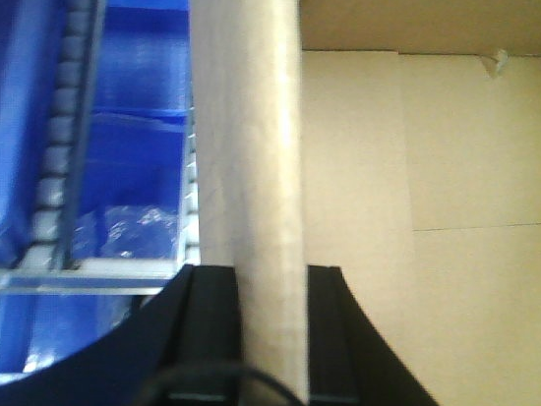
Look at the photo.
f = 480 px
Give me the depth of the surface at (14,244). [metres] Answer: Its depth is about 0.388 metres.
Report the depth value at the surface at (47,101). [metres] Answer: 0.452 metres.
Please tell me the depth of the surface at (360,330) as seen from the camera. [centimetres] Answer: Close to 9.2 centimetres.
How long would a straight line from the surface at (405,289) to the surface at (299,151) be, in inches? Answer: I'd say 10.3 inches.
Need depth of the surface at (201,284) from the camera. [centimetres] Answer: The depth is 10.6 centimetres.
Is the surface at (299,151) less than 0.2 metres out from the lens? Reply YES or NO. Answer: YES
